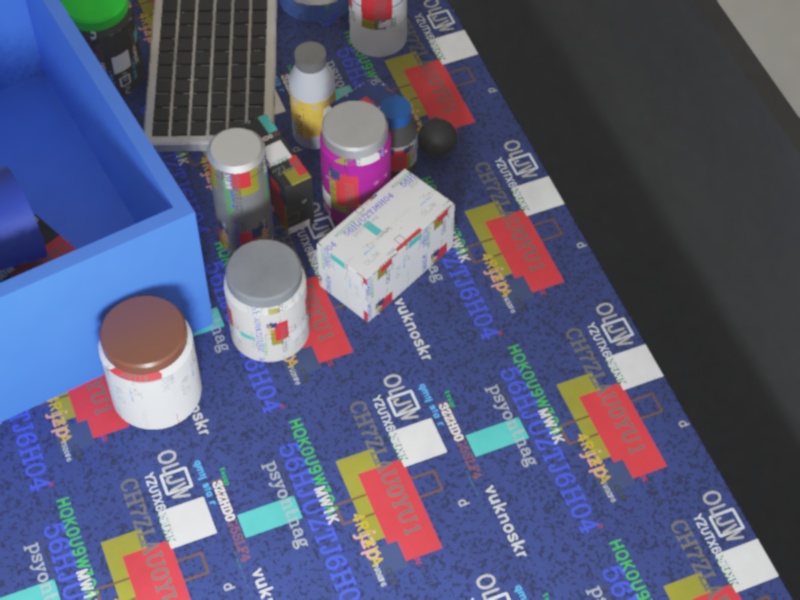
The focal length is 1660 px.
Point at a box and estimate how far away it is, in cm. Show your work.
Pixel: (285, 177)
Edge pixels: (262, 116), (304, 226)
Size in pixels = √((304 − 262)² + (226 − 116)²) = 118 px
Actual size ≈ 11.3 cm
Depth = focal length × actual size ÷ size in pixels = 1660 × 11.3 ÷ 118 = 159.0 cm
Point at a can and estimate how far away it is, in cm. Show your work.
Pixel: (240, 187)
Edge pixels: (213, 193), (268, 185)
Size in pixels = √((268 − 213)² + (193 − 185)²) = 56 px
Actual size ≈ 5.1 cm
Depth = focal length × actual size ÷ size in pixels = 1660 × 5.1 ÷ 56 = 151.2 cm
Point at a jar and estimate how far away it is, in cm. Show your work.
Pixel: (149, 362)
Edge pixels: (134, 297), (166, 426)
Size in pixels = √((166 − 134)² + (426 − 297)²) = 133 px
Actual size ≈ 12.1 cm
Depth = focal length × actual size ÷ size in pixels = 1660 × 12.1 ÷ 133 = 151.0 cm
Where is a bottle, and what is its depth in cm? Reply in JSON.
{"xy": [401, 134], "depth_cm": 158.6}
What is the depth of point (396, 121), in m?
1.57
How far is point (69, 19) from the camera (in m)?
1.53
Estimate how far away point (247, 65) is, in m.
1.71
